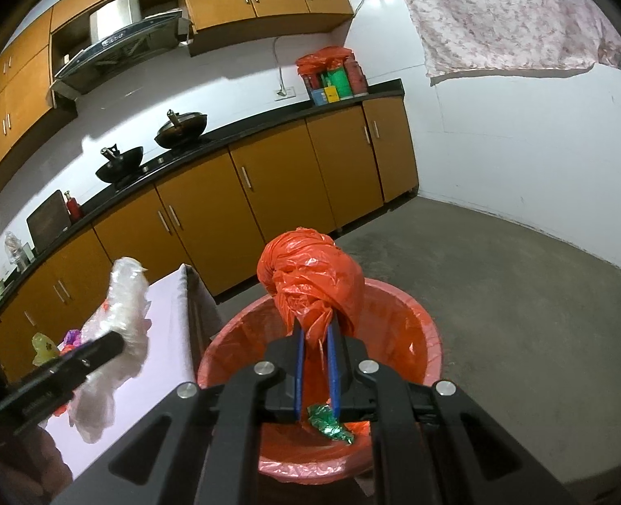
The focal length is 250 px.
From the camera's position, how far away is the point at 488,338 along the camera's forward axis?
0.64 m

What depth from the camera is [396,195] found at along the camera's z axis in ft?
5.17

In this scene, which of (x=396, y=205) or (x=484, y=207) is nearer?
(x=484, y=207)

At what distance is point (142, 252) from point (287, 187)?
0.79 metres

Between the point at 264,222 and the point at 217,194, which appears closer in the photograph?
the point at 217,194

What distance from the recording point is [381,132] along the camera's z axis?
1.36 metres

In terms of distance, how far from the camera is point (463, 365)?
0.60 metres

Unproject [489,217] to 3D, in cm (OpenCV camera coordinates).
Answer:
(105.6, -21.2, 119.7)

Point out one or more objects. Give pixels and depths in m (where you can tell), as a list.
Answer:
- green wrapper (329, 424)
- knotted orange bag (312, 277): 0.113 m

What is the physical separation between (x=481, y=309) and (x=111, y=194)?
2.07 meters

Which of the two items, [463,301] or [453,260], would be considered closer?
[463,301]

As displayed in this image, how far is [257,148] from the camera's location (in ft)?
3.62

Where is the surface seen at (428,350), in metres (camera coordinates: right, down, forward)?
(0.115, 0.095, 0.212)

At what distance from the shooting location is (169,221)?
1024 mm

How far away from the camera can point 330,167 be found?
4.281ft

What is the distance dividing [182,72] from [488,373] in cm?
218.6

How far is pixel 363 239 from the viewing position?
4.644 feet

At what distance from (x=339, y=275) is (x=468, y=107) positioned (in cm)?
145.4
